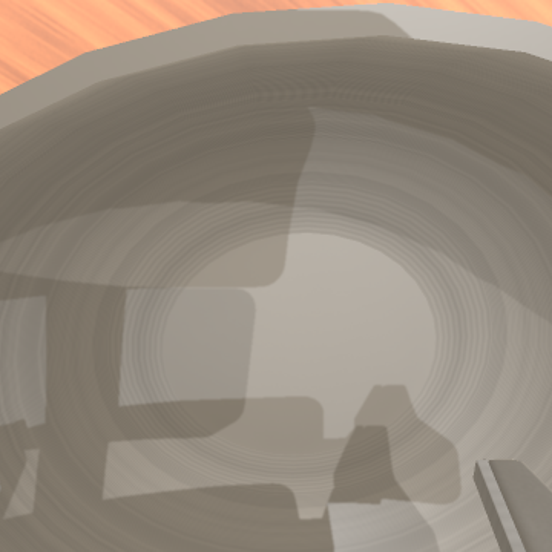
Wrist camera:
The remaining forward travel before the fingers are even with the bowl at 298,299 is 0.05 meters.
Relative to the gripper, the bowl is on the right.
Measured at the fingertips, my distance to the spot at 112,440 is 0.06 meters.
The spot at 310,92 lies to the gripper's right.
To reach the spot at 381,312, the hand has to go right.
